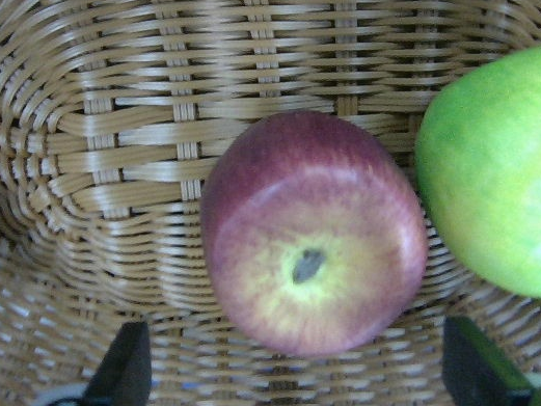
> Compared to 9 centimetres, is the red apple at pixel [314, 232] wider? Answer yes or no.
No.
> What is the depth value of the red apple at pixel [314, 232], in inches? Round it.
Approximately 5 inches.
